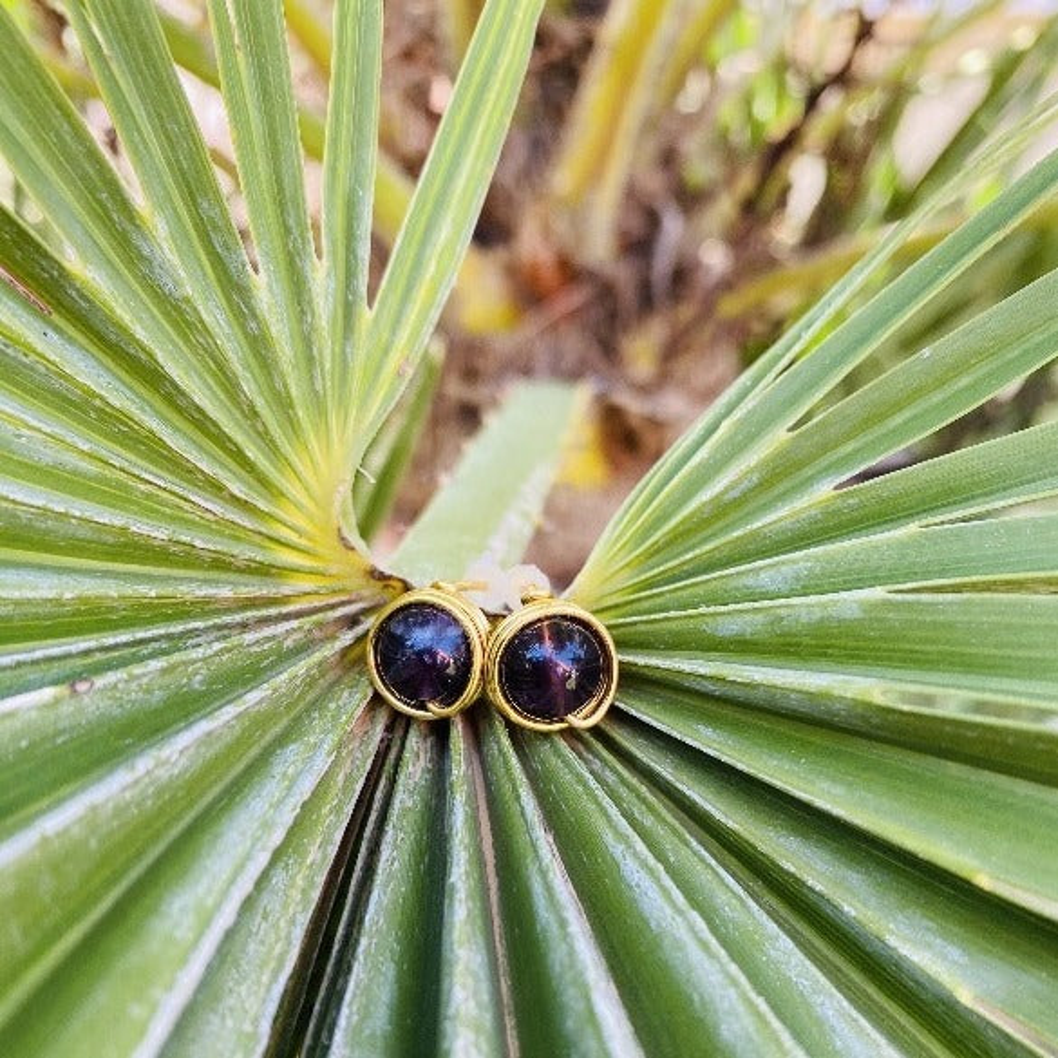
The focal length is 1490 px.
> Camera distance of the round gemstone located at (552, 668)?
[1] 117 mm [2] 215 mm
1
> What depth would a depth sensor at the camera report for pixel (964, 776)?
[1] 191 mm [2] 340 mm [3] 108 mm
3
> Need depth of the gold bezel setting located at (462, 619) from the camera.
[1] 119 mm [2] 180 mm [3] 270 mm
1
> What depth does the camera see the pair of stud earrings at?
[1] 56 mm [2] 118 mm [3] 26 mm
2
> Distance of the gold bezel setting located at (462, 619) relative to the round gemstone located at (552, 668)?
9 mm.
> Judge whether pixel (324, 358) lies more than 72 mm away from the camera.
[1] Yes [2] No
1
